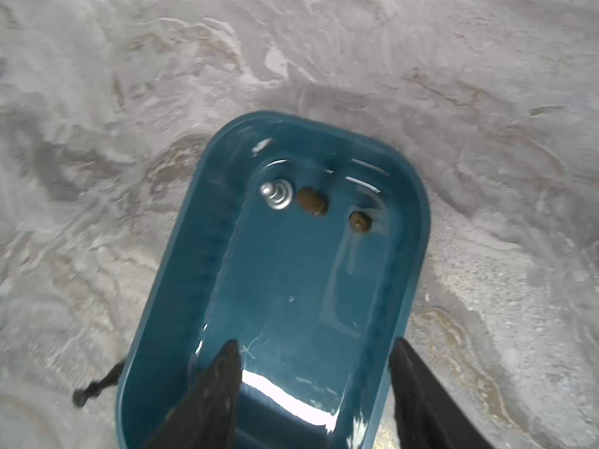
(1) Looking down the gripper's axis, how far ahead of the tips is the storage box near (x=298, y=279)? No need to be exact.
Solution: 12 cm
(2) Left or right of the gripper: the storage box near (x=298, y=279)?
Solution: left
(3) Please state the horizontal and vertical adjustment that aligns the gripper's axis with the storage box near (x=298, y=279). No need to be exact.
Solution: left by 2 cm; down by 8 cm
